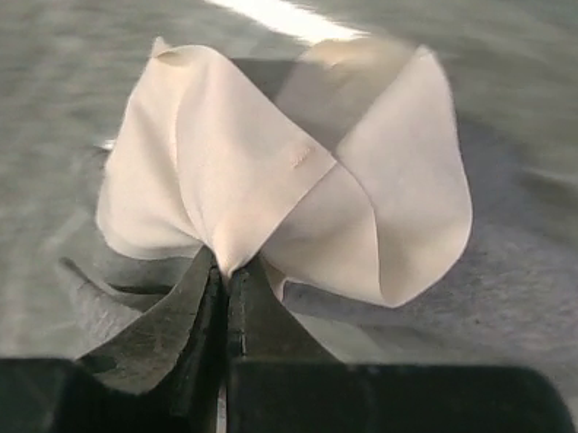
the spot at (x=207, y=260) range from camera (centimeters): 13
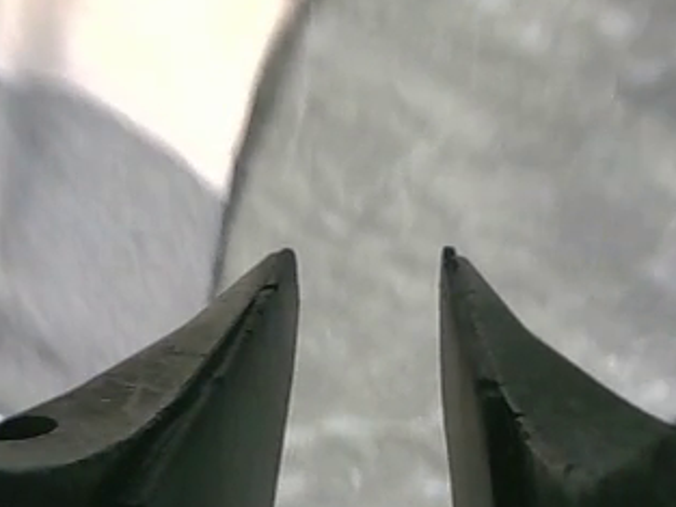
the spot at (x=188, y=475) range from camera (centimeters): 8
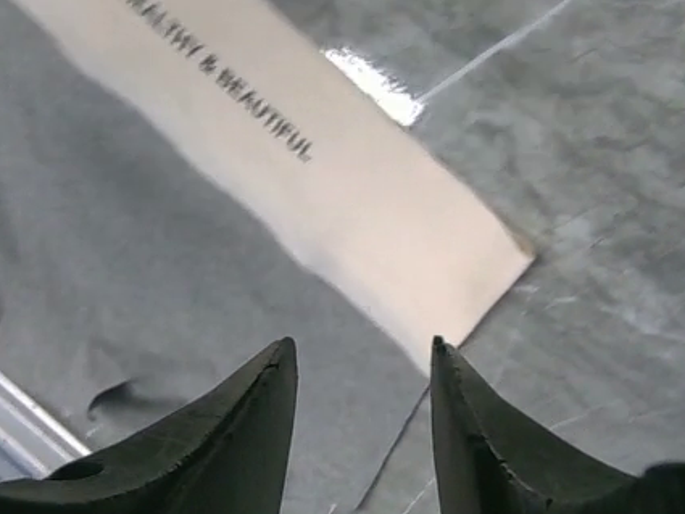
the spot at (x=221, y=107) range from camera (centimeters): 27
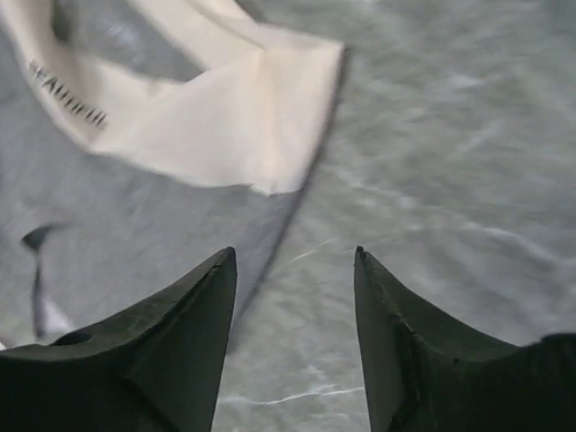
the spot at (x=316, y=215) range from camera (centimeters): 25
